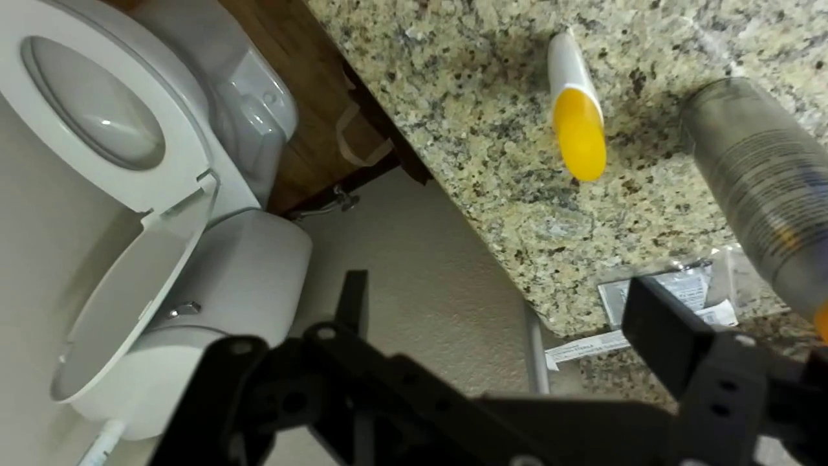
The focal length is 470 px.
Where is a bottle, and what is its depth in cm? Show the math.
Position in the image: (575, 107)
Endpoints: (552, 110), (600, 102)
Size in the image = sqrt((600 - 552)**2 + (110 - 102)**2) = 49 px
Real size ~ 2.3 cm
Distance = focal length * real size / size in the image = 470 * 2.3 / 49 = 22.1 cm
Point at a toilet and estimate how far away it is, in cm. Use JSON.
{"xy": [193, 195], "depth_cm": 107.6}
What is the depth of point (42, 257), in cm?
102.0
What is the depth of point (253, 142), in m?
1.311
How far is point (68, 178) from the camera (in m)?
1.145
